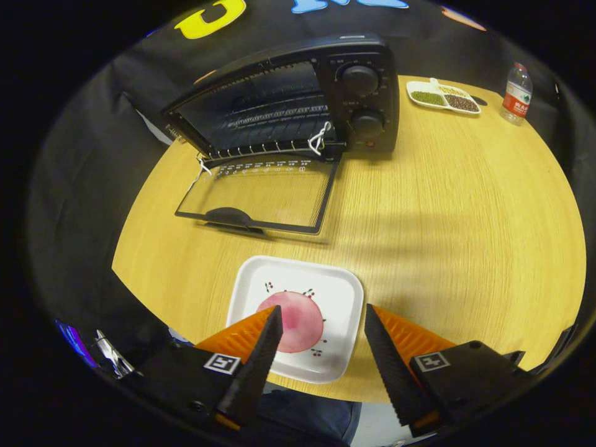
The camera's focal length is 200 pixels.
Tell me the distance from the viewpoint to the white divided dish. (in centimetres) Roughly is fine. Answer: about 24 cm
Point to a white square plate. Answer: <333, 292>
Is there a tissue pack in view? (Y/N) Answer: N
